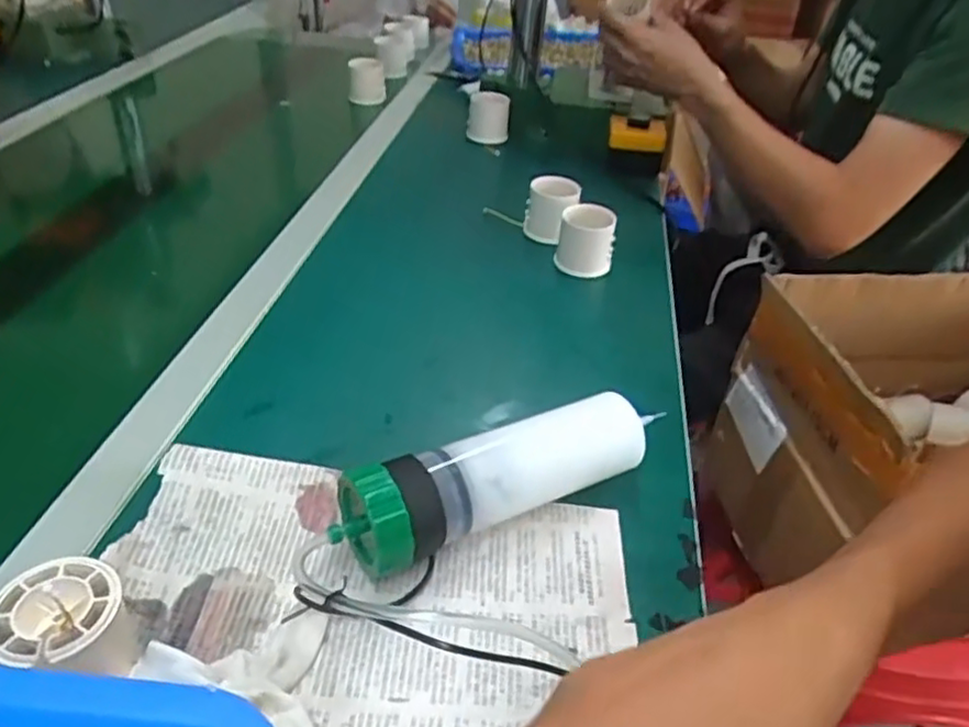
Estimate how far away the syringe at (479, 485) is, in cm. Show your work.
Endpoints: (332, 534), (646, 438)
Actual span ≈ 19.9 cm
Span in pixels = sqrt((646 - 332)^2 + (534 - 438)^2) = 328 px
Focal length ≈ 710 px
Distance = focal length * actual span / span in pixels = 710 * 19.9 / 328 = 43.1 cm
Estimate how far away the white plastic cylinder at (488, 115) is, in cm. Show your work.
Endpoints: (488, 90), (488, 145)
Actual span ≈ 7.2 cm
Span in pixels = 145 - 90 = 55 px
Distance = focal length * actual span / span in pixels = 710 * 7.2 / 55 = 92.9 cm
